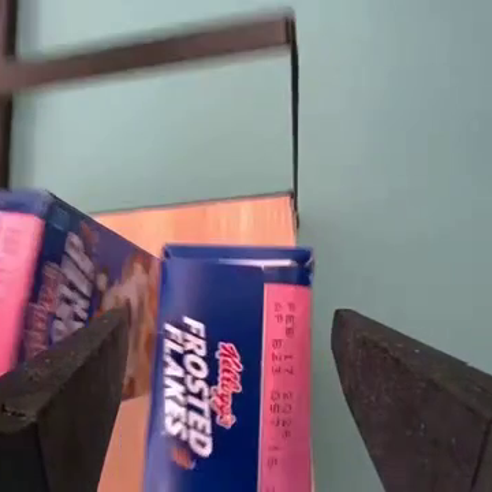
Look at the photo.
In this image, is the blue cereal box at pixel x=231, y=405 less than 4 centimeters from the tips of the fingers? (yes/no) Yes
